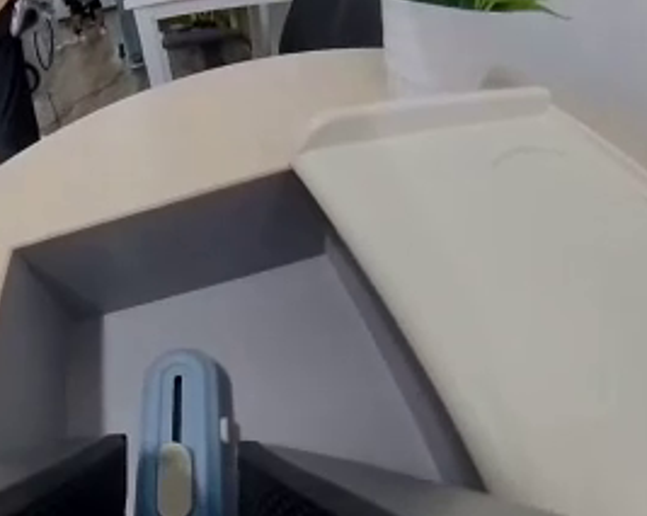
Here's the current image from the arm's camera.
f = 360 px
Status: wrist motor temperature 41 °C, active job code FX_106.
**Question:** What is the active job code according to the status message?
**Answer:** The active job code is FX_106.

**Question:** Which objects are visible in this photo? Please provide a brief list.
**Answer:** Table, grey box, white tray-like panel, blue tool with slider, white planter, gripper jaws

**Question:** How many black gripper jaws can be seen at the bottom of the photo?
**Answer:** Two black gripper jaws can be seen.

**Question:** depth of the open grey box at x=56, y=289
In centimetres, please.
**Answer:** 12.7 centimetres.

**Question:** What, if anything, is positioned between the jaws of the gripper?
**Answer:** A blue tool with a slider

